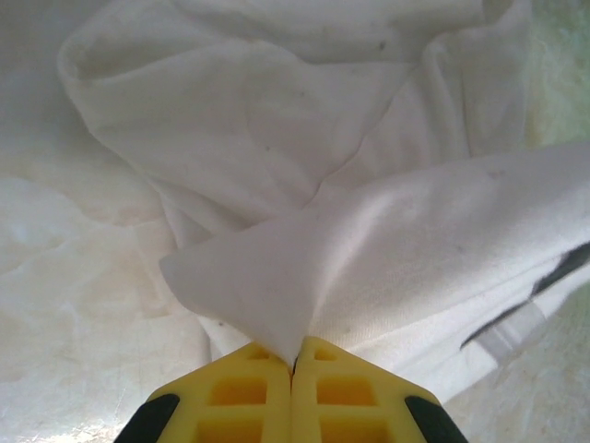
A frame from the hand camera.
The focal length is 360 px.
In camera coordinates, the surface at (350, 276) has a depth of 0.120 metres.
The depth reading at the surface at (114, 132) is 0.140 metres.
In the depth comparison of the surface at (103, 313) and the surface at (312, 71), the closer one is the surface at (103, 313).
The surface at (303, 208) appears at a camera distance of 0.182 metres.
